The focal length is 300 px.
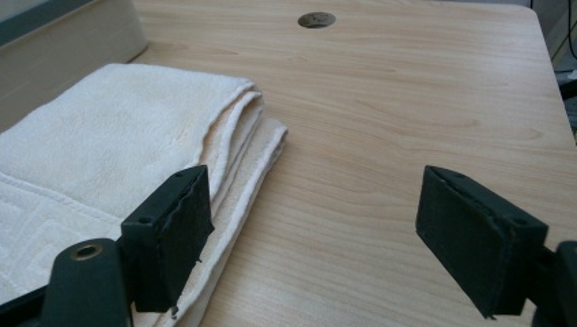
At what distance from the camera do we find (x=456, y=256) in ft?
0.255

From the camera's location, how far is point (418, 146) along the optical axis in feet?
0.723

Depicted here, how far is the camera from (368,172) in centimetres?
20.9

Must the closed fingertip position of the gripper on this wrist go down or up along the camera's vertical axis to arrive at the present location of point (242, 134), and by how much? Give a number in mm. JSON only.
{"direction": "up", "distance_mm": 28}

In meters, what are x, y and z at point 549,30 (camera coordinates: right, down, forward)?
(1.009, -0.514, 1.132)

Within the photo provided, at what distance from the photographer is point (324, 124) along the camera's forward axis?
0.246 metres

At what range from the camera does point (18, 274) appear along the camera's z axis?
0.440 feet

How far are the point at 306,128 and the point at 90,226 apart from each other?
16.3cm

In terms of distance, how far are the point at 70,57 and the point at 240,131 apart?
0.713 ft

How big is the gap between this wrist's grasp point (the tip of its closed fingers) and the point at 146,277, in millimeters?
64

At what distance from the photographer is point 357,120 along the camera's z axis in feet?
0.806

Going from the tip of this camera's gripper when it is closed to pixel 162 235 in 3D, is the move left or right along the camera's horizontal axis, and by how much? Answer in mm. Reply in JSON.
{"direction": "left", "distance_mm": 37}

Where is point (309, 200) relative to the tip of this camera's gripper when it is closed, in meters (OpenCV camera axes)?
(0.006, 0.016, 0.085)

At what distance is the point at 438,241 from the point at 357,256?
0.089 m

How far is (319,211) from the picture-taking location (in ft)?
0.627

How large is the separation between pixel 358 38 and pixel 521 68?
16.1 centimetres

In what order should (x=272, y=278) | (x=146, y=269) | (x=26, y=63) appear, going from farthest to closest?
(x=26, y=63), (x=272, y=278), (x=146, y=269)

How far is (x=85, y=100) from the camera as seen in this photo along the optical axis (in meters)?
0.202

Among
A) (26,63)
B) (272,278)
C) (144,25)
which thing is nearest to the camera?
(272,278)

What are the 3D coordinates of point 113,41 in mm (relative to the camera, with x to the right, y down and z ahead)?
(-190, -134, 321)

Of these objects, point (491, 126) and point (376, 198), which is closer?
point (376, 198)

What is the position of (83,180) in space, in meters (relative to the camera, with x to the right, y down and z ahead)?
(-0.110, 0.009, 0.159)

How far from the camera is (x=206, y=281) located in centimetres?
14.6

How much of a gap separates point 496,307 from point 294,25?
375 mm

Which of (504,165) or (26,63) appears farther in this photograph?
(26,63)

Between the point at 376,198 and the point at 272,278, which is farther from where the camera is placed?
the point at 376,198

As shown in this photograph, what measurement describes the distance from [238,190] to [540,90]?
0.267 meters
